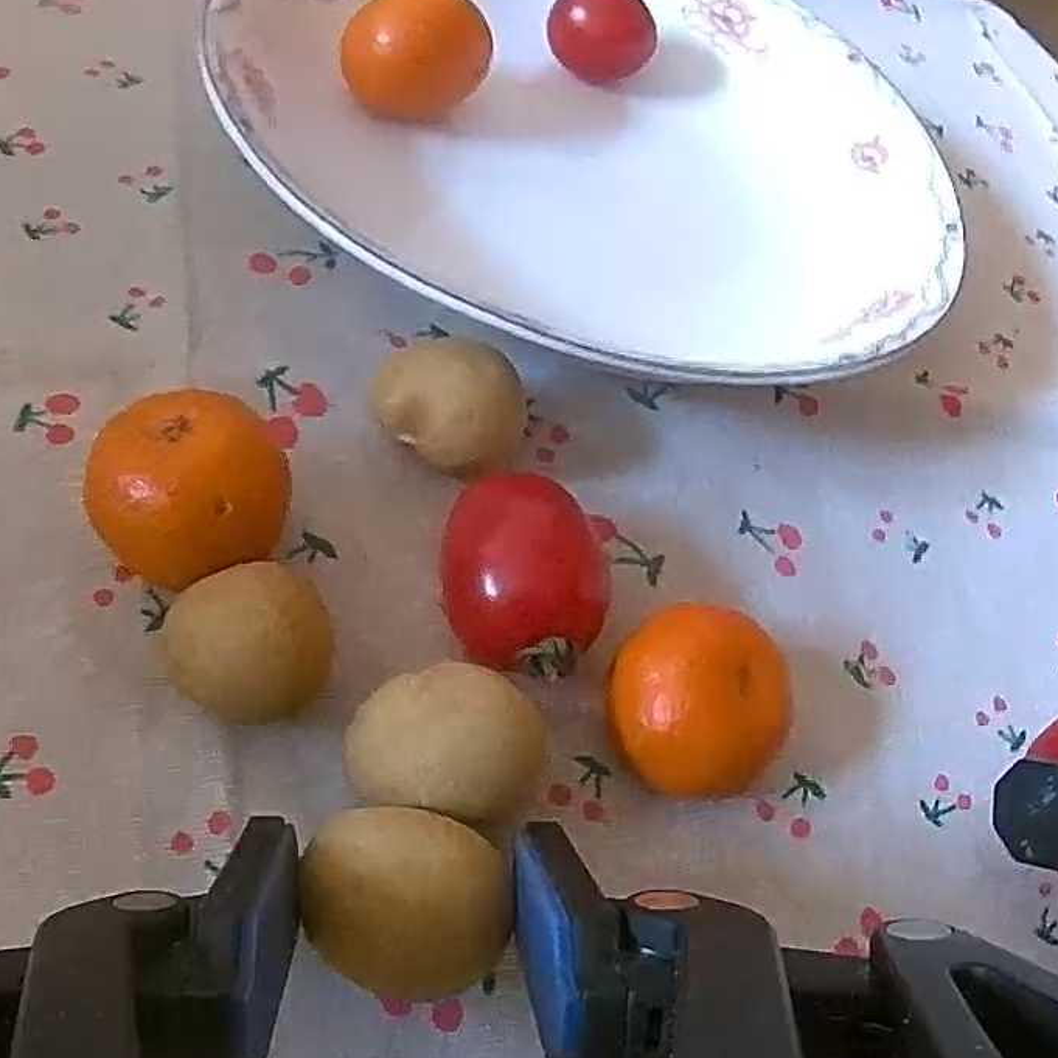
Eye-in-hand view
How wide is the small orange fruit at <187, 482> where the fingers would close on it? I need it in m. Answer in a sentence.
The real-world width of the small orange fruit at <187, 482> is close to 0.032m.
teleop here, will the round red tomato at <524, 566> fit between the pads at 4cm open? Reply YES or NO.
YES
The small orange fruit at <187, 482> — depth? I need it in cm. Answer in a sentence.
The distance from the camera to the small orange fruit at <187, 482> is 17.9cm.
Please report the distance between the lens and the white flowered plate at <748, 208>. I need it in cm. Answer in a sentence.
In camera coordinates, the white flowered plate at <748, 208> has a depth of 28.0cm.
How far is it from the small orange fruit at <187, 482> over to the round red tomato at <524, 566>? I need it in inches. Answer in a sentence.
The 3D distance between the small orange fruit at <187, 482> and the round red tomato at <524, 566> comes to 2.2in.
